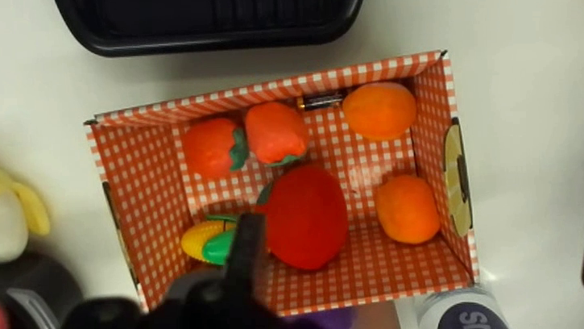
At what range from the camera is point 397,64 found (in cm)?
40.6

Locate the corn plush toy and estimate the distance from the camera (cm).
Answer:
(204, 243), 50.7 cm

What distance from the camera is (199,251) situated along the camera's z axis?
20.13 inches

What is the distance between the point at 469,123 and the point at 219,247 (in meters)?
0.241

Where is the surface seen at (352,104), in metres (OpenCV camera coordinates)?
(0.048, -0.047, 0.462)

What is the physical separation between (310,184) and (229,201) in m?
0.099

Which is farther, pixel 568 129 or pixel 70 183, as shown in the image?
pixel 70 183

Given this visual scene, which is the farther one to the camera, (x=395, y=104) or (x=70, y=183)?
(x=70, y=183)

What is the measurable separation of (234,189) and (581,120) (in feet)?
1.019

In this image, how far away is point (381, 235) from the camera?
0.519 m

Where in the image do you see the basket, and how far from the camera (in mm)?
(371, 279), 468 mm

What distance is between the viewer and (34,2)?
51.3cm

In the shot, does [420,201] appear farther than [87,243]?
No

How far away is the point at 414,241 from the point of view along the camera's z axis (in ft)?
1.582

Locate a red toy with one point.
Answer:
(307, 218)

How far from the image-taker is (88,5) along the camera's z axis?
0.496 metres

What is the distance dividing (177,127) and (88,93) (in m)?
0.086

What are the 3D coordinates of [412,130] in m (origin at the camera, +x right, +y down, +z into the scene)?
(0.103, -0.029, 0.499)

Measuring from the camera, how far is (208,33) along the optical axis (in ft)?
1.584

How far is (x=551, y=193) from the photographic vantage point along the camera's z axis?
1.718 feet

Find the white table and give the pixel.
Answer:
(544, 149)
